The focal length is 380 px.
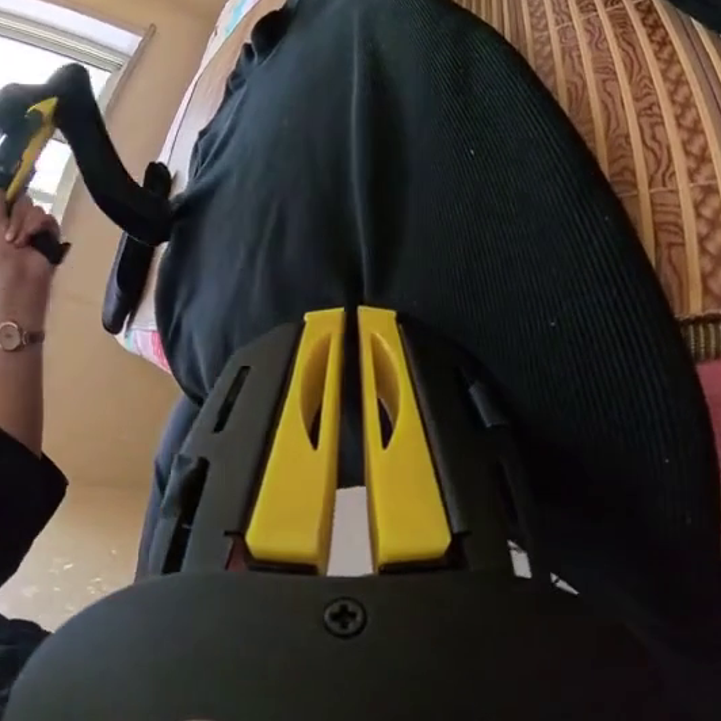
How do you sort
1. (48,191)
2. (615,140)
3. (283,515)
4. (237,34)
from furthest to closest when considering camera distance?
(48,191) > (237,34) > (615,140) > (283,515)

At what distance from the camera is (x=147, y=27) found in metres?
1.161

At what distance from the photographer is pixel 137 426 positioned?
4.606 feet

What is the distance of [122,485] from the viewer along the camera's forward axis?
54.02 inches

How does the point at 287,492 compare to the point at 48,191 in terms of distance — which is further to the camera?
the point at 48,191

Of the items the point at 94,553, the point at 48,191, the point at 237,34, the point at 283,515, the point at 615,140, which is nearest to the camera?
the point at 283,515

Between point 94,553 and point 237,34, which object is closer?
point 237,34

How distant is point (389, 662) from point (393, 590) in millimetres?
11

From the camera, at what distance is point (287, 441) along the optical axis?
79 mm

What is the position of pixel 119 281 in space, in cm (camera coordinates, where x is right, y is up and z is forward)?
(-50.6, 15.9, 69.6)

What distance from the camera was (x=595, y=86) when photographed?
0.099 meters

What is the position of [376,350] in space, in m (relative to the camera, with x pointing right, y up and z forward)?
(0.004, 0.003, 0.107)

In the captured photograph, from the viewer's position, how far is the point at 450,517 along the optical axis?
68mm

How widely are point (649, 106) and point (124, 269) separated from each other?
2.812ft

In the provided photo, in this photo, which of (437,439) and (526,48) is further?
(526,48)

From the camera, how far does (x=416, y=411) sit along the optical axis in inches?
3.41

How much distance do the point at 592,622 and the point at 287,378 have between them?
0.265 ft

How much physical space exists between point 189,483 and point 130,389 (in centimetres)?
158.5

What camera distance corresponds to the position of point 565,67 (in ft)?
0.353

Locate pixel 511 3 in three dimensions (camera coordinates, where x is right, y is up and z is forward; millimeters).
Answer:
(77, 170, 126)

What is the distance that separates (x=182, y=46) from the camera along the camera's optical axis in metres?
1.282

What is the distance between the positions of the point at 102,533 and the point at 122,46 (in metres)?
2.071

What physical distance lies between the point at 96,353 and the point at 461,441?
1610 mm
